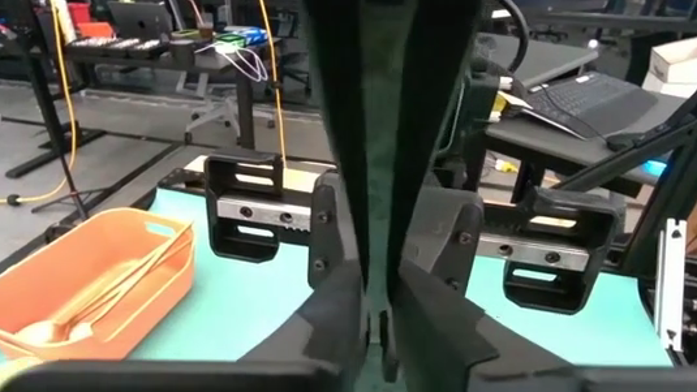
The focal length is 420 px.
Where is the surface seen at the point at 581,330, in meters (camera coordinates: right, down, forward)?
(0.272, 0.157, 0.497)

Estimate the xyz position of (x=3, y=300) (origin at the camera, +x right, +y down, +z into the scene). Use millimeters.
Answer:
(-354, 107, 413)

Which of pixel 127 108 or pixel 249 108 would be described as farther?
pixel 127 108

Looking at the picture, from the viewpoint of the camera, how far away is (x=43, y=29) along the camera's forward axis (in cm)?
190.4

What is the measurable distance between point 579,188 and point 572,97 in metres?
0.540

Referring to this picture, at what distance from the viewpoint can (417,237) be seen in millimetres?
165

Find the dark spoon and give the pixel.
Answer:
[371,263]

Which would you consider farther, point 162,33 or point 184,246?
point 162,33

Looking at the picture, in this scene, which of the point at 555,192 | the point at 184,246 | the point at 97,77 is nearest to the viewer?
the point at 555,192

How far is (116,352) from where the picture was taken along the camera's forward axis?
1.328 ft

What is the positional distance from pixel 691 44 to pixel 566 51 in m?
1.990

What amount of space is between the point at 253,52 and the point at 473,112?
6.919 ft

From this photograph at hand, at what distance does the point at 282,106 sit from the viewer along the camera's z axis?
3.622 metres

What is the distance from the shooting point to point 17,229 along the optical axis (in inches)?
78.68

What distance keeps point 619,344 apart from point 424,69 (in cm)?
54.4

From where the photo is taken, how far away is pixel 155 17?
82.50 inches

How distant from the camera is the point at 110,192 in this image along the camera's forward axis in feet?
7.705

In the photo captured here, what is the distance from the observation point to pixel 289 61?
3.652m
